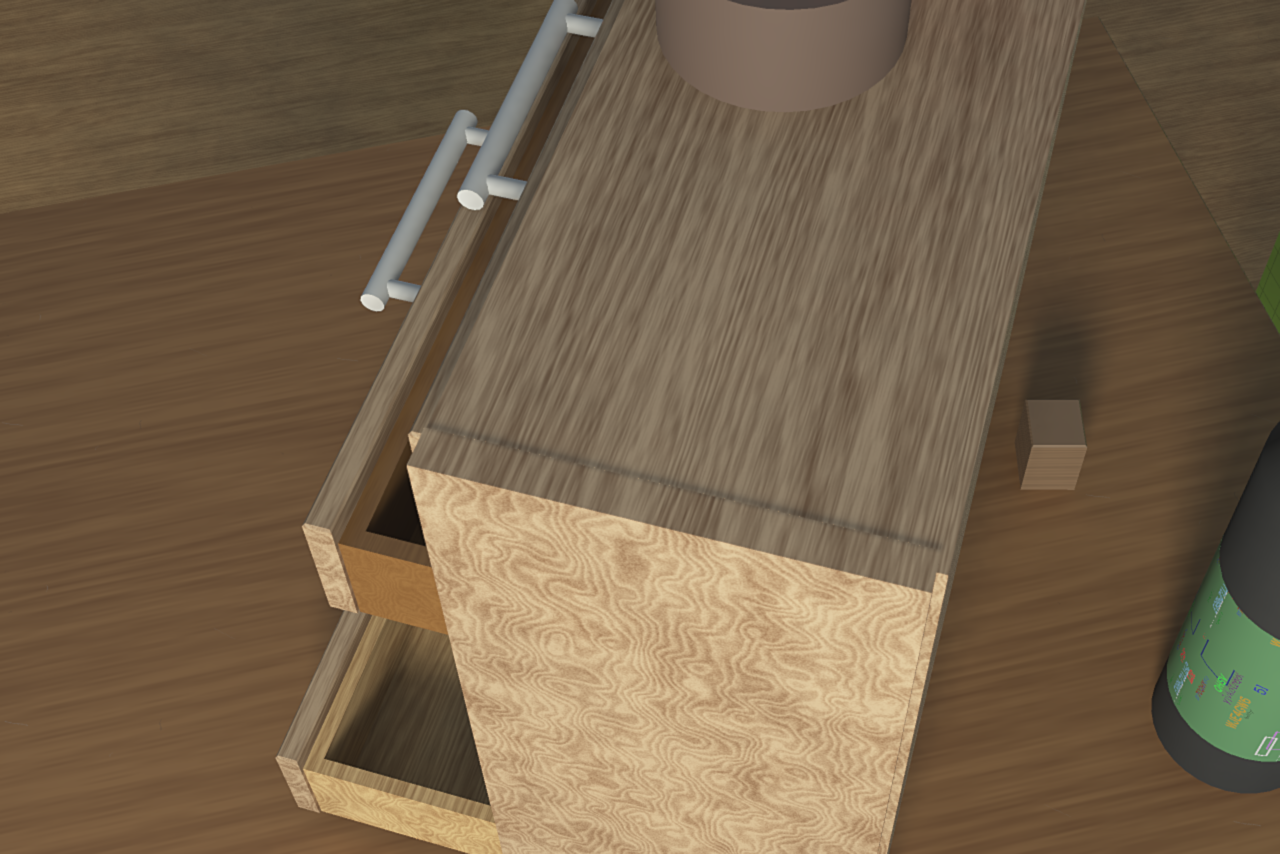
Q1. How far off is the point at [895, 219] from the block at [1050, 444] in cm?
A1. Straight line: 43 cm.

Q2. Which sits in front relative to the camera, the point at [1050, 180] or the block at [1050, 444]?
A2. The nearer one is the block at [1050, 444].

Q3. How far apart are the point at [311, 598] and the point at [1050, 180] in real space, point to point in cm?
A3. Looks like 57 cm.

